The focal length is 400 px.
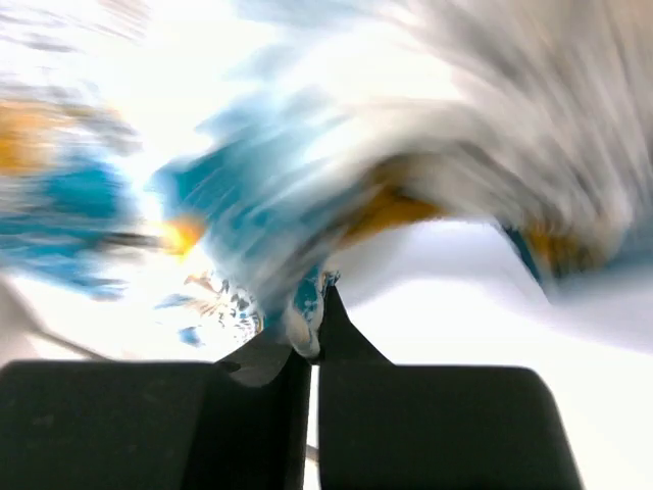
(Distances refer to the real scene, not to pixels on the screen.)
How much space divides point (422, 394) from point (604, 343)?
6.56 inches

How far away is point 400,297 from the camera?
0.673 feet

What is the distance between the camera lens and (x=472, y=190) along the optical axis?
155 mm

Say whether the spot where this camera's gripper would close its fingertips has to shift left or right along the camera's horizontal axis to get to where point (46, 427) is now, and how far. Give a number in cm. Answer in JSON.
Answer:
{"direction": "left", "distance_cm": 1.7}

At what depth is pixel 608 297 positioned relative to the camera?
0.495 feet

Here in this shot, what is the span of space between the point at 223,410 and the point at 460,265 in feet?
0.50

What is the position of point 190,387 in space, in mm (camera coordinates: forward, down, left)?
(33, 12, 12)

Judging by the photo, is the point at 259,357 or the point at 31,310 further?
the point at 31,310

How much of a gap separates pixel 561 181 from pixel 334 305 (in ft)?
0.30

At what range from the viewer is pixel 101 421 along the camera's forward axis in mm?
31

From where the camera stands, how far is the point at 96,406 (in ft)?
0.10

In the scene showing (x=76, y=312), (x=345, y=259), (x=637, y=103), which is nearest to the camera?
(x=637, y=103)

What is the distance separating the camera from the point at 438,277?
0.19 metres

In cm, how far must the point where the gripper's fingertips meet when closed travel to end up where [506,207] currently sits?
7.8

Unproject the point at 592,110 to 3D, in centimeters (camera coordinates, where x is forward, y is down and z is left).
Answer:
(12.4, -4.1, -8.1)

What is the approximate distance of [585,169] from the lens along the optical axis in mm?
134

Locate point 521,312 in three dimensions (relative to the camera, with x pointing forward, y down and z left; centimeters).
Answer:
(17.4, 3.1, -8.1)

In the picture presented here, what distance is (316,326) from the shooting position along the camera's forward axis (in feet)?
0.34

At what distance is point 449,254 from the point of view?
0.583ft

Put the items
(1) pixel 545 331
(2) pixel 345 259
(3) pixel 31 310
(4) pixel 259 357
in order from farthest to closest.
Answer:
(3) pixel 31 310 > (2) pixel 345 259 > (1) pixel 545 331 > (4) pixel 259 357

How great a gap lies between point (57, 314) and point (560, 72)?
64.1 centimetres

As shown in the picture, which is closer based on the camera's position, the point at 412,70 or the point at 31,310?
the point at 412,70

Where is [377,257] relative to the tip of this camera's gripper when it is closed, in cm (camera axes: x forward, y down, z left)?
(4.9, -1.1, -2.6)

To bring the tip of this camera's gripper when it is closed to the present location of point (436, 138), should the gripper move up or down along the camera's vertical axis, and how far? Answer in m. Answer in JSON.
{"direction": "up", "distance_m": 0.058}

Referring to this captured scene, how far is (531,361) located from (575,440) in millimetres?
50

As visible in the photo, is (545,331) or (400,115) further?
(545,331)

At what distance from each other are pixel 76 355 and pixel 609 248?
66.2 centimetres
